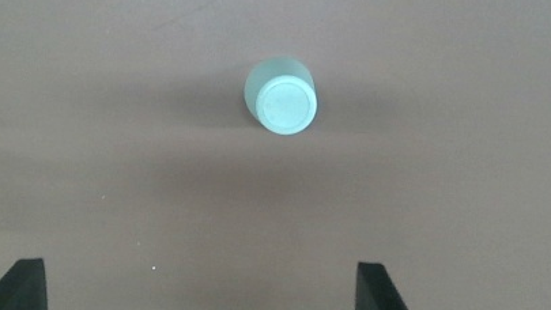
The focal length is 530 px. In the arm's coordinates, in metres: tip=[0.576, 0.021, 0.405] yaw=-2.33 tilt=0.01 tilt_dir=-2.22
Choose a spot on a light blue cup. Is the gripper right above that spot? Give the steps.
Light blue cup: pixel (279, 87)
Going straight down, the gripper lands at: (225, 95)
Offset right in the image ≈ 0.051 m
Offset up in the image ≈ 0.019 m
Image right, in the arm's axes = (cos(yaw), sin(yaw)) = (cos(-2.33), sin(-2.33)) = (-0.688, -0.725)
Image up, in the arm's axes = (-sin(yaw), cos(yaw)) = (0.725, -0.688)
Move = offset right × image right + offset up × image up = 0.051 × (-0.688, -0.725) + 0.019 × (0.725, -0.688) = (-0.021, -0.050) m
Target = tip + move = (0.576, 0.021) + (-0.021, -0.050) = (0.555, -0.029) m
Distance to move = √((-0.021)² + (-0.050)²) = 0.054 m
Lined up (within 0.02 m)? 0.054 ≥ 0.02, so no
